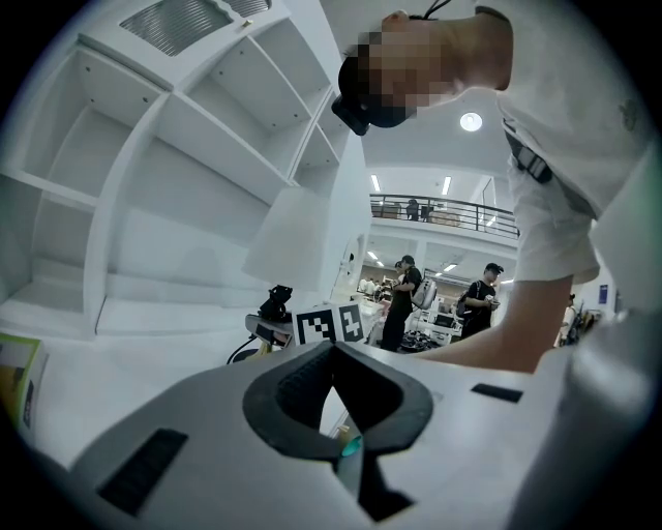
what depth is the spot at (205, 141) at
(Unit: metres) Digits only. 0.295
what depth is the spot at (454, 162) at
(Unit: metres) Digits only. 3.448
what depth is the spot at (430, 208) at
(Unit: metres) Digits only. 4.333
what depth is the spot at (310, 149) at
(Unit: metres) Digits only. 0.694
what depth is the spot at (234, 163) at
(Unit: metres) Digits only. 0.402
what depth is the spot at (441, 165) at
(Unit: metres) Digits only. 3.697
